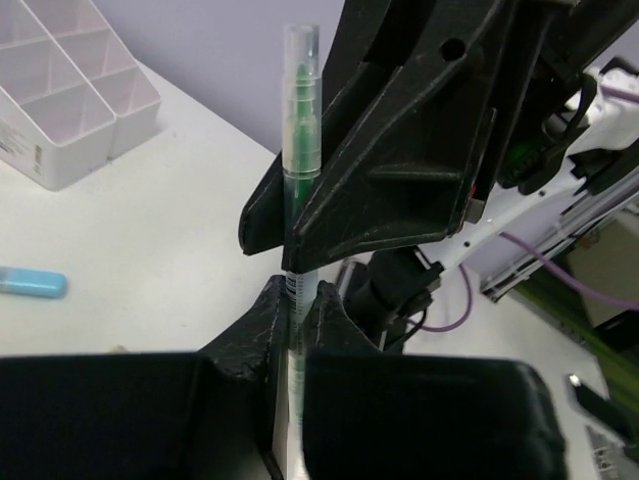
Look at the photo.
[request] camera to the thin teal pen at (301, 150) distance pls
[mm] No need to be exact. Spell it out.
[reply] One hundred one millimetres
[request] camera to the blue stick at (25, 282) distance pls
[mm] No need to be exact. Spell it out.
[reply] Three hundred sixty-one millimetres
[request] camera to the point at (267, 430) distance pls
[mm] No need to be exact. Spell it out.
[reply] Sixty-eight millimetres
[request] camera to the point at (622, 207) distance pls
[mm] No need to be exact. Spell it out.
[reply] Six hundred twenty-two millimetres
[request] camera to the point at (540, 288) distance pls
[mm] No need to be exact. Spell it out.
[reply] Two thousand eight hundred seventy millimetres
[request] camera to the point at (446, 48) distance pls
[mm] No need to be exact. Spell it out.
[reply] One hundred twenty-two millimetres
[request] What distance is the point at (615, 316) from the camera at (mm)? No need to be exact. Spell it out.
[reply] Two thousand eight hundred sixty-five millimetres
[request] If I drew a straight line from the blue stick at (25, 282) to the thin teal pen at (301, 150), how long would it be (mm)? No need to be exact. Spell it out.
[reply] Three hundred seventy-five millimetres
